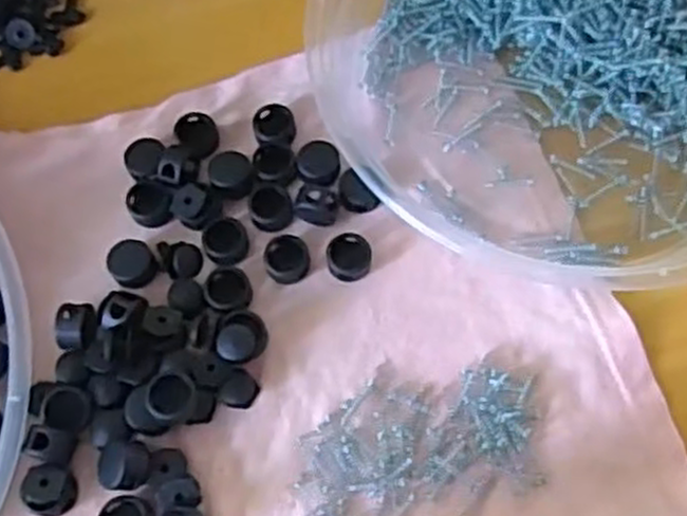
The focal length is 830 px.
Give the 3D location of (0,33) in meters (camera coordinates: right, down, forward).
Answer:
(-0.148, -0.097, 0.364)

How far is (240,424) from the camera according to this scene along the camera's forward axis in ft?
0.98

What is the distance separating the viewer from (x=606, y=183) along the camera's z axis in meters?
0.33

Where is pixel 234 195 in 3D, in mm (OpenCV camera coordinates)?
(-43, -25, 326)

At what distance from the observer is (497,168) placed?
0.33 m

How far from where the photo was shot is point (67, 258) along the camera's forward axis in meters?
0.33

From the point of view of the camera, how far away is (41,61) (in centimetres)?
36.2

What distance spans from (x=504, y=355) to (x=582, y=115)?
106mm

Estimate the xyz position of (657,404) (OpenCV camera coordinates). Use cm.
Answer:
(11.4, 5.3, 29.6)

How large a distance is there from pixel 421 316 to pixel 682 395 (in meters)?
0.10

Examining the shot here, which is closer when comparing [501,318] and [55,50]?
[501,318]

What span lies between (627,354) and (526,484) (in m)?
0.06

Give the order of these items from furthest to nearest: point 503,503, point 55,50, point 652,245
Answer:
point 55,50 > point 652,245 > point 503,503

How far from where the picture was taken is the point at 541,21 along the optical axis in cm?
33.8

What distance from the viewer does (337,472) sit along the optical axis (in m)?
0.29

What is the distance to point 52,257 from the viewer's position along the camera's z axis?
0.33 meters

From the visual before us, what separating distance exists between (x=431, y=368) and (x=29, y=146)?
0.19m

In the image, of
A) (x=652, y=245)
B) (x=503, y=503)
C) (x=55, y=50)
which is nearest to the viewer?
(x=503, y=503)

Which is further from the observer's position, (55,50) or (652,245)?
(55,50)

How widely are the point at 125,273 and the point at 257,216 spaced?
54 mm

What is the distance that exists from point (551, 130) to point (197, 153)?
0.473 feet

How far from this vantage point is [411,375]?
0.30 m

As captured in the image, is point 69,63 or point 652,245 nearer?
point 652,245
